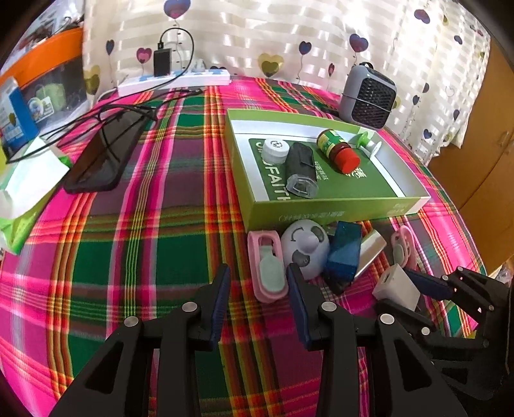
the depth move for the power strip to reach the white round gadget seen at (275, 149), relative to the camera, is closer
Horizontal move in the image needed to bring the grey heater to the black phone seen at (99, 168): left.
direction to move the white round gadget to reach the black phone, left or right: left
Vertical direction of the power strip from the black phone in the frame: up
